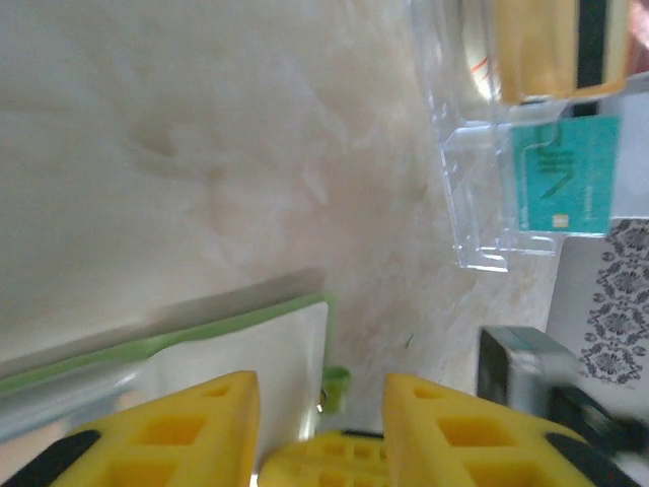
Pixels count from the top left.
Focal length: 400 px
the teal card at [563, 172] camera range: 243 millimeters
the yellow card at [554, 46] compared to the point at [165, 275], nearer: the point at [165, 275]
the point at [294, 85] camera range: 145 millimeters
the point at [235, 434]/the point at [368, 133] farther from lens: the point at [368, 133]
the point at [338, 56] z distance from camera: 158 millimeters
